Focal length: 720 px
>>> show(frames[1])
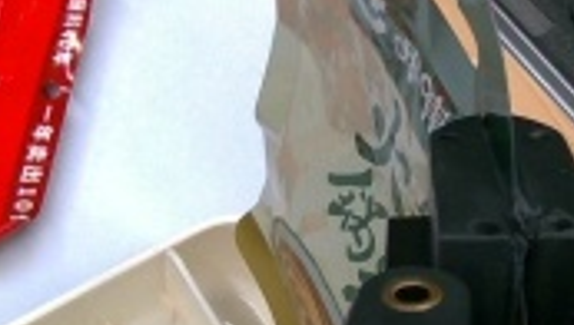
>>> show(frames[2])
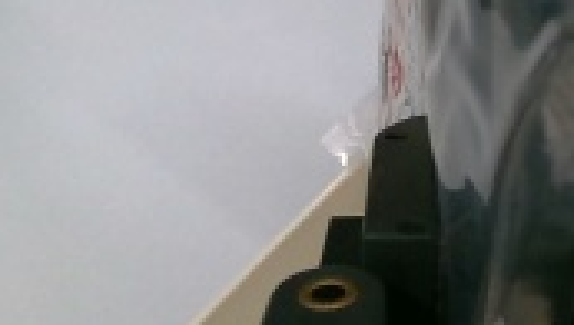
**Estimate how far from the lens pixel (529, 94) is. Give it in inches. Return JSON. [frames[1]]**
{"value_in": 16.1}

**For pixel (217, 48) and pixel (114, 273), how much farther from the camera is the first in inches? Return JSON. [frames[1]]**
{"value_in": 4.6}

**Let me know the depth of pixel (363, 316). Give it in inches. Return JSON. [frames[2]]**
{"value_in": 2.8}

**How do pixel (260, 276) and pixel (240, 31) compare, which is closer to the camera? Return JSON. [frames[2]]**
{"value": "pixel (260, 276)"}

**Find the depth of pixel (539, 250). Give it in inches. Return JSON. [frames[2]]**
{"value_in": 3.0}

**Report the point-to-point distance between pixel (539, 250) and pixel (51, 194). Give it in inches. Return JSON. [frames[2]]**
{"value_in": 13.4}

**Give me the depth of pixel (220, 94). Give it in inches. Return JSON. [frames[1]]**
{"value_in": 13.9}

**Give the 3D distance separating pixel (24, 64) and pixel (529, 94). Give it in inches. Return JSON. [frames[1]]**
{"value_in": 10.4}

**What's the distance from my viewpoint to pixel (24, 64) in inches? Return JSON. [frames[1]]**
{"value_in": 13.0}

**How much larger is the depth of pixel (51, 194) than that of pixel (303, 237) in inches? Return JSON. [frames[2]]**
{"value_in": 3.2}

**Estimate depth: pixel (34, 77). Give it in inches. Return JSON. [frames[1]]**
{"value_in": 12.9}

